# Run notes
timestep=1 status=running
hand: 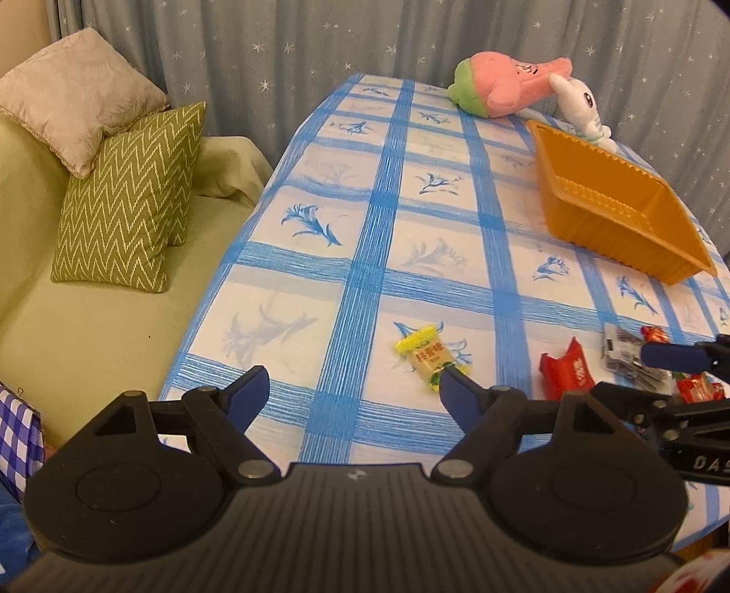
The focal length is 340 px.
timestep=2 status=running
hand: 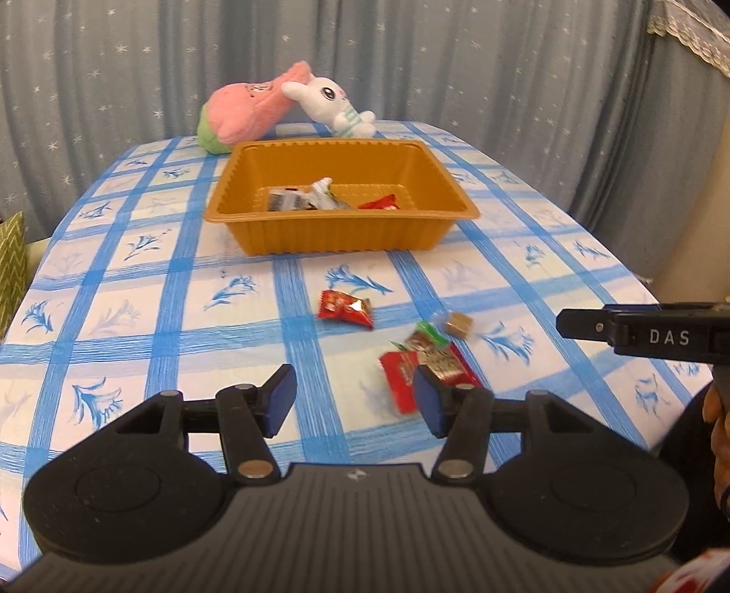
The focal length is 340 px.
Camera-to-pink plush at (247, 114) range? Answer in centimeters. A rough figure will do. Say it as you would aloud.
Fifty-two centimetres
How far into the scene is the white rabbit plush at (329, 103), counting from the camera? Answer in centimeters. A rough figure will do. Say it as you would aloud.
Fifty-four centimetres
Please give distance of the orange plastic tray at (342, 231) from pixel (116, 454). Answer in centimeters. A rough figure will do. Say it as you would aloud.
Thirty centimetres
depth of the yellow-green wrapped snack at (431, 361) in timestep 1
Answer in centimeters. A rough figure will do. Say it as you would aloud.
Twenty-one centimetres
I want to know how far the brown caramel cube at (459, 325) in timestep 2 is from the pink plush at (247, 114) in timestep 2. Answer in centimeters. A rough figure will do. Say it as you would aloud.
Fifty centimetres
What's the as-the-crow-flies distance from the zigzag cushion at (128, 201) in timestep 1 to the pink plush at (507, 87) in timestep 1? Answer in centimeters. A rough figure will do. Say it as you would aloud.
Seventy-six centimetres
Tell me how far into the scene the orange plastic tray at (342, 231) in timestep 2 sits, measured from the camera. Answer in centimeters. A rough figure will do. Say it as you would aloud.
Thirty-three centimetres
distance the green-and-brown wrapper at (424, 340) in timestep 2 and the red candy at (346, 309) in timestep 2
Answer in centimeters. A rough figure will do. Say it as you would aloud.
Seven centimetres
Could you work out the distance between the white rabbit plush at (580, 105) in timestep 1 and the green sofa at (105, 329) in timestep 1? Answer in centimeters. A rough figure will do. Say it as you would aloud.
One hundred two centimetres
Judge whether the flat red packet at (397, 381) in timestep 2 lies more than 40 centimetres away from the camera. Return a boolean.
False
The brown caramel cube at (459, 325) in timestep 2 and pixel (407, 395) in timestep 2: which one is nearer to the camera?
Pixel (407, 395) in timestep 2
